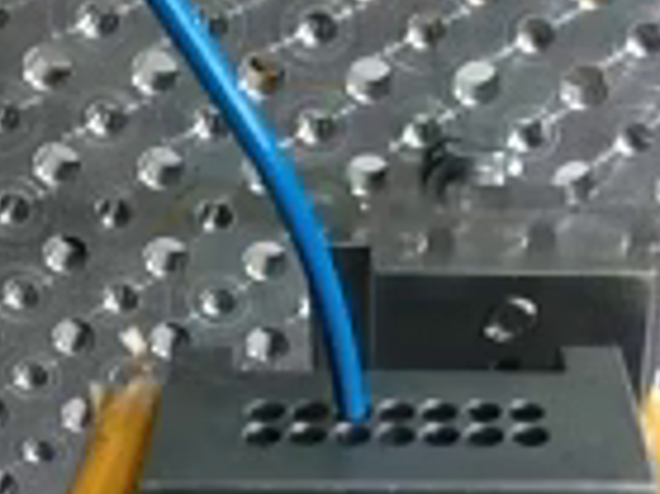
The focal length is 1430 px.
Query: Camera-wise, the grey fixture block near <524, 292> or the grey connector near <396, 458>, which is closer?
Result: The grey connector, it seems.
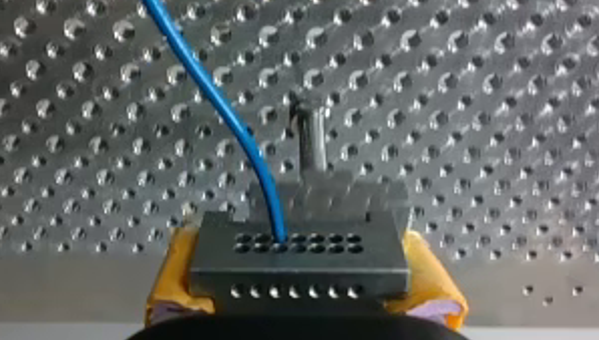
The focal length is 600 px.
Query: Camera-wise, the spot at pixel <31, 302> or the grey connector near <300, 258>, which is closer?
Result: The grey connector near <300, 258>, it seems.
